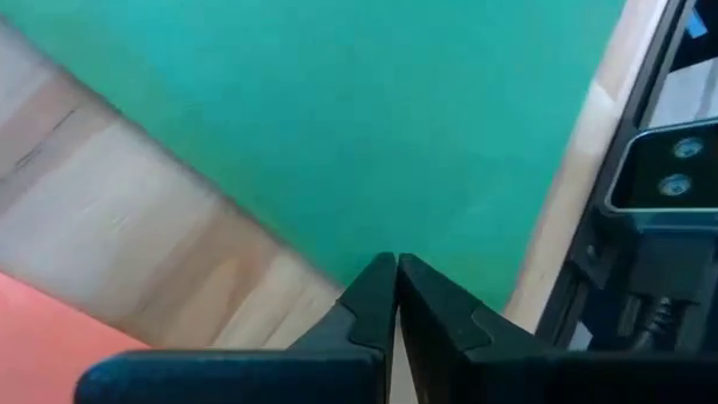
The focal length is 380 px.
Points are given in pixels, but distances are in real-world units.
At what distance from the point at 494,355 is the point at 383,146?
7.6 cm

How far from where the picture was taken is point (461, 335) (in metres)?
0.06

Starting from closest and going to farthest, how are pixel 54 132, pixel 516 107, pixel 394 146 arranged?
pixel 54 132, pixel 394 146, pixel 516 107

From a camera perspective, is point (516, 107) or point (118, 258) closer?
point (118, 258)

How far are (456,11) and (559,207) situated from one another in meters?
0.09

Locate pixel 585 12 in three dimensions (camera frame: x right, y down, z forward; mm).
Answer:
(105, -88, 175)

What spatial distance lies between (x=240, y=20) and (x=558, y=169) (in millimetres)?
133

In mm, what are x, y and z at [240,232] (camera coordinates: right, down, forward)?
(-31, 8, 98)

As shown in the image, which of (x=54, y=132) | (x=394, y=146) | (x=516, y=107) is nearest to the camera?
(x=54, y=132)

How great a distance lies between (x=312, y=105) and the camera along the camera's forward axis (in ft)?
0.36

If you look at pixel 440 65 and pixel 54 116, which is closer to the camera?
pixel 54 116

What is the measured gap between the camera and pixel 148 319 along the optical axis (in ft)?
0.28

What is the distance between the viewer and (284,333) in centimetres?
10.1

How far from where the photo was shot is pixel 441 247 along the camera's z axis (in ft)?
0.41

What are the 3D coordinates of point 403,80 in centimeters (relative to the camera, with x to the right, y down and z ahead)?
(1.4, -4.0, 12.4)

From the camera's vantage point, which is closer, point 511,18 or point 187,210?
point 187,210

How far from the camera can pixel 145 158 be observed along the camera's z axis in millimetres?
90

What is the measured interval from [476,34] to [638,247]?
10.2 centimetres

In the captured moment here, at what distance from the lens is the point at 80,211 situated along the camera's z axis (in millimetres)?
83

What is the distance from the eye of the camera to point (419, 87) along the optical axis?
0.417ft

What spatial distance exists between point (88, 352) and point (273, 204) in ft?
0.17

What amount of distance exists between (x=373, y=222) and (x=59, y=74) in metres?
0.09

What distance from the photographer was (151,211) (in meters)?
0.09
